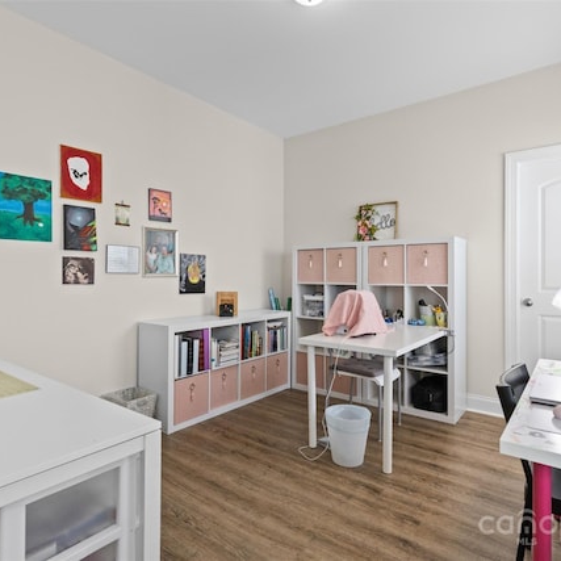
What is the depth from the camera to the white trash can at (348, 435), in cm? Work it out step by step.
Edges: (348, 404), (348, 467)
Actual size parallel to the image plane ≈ 38.8 cm
Apparent size = 467 - 404 = 63 px
Focal length ≈ 380 px
Depth = focal length × actual size / apparent size = 380 × 38.8 / 63 = 234.0 cm
